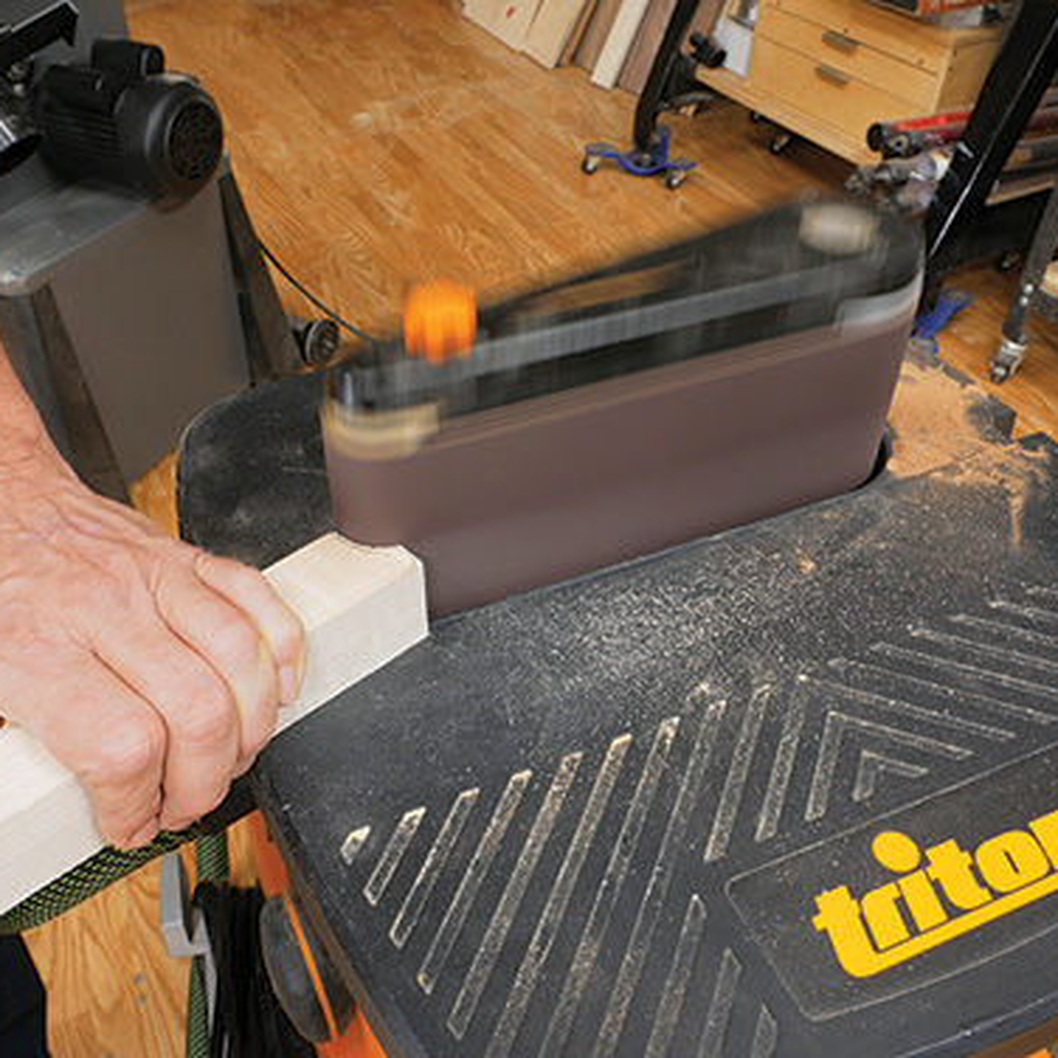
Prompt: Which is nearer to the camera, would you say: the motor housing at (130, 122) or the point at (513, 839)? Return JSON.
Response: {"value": "point at (513, 839)"}

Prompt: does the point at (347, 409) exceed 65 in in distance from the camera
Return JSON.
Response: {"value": false}

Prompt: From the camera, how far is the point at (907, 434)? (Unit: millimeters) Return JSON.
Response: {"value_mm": 939}

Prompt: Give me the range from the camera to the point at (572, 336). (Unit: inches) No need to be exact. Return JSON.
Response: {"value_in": 29}

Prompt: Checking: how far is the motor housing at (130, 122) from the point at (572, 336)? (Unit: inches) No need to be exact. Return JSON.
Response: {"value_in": 44}

